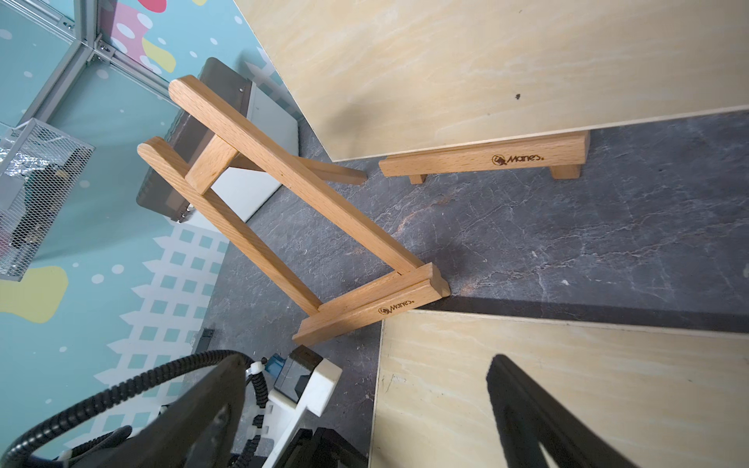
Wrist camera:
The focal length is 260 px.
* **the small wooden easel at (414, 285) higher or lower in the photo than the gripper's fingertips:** higher
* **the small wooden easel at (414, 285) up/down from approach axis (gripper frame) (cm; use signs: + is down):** 6.0
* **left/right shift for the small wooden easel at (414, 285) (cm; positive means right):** 4.0
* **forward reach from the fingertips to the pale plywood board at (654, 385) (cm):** 4.2
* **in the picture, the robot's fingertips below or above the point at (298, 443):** above
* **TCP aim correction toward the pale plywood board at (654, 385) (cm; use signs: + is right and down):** [17.5, 6.5]
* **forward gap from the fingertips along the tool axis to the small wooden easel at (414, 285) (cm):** 12.5
